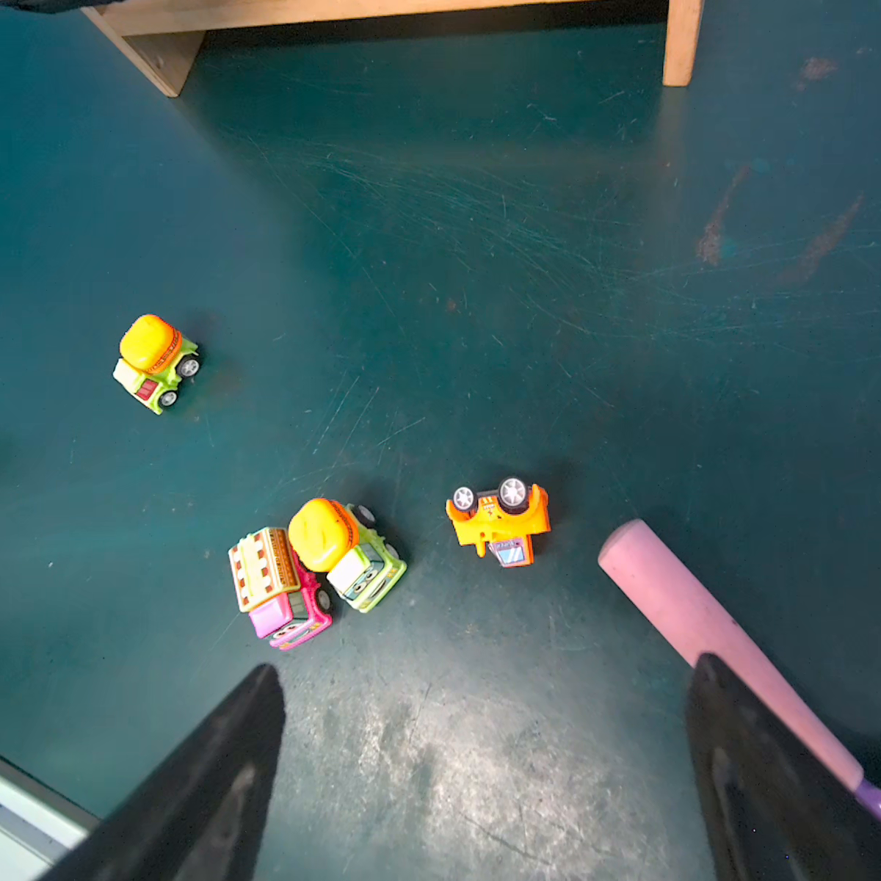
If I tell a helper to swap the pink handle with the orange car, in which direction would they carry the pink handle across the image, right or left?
Left.
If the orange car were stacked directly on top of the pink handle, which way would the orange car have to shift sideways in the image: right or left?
Right.
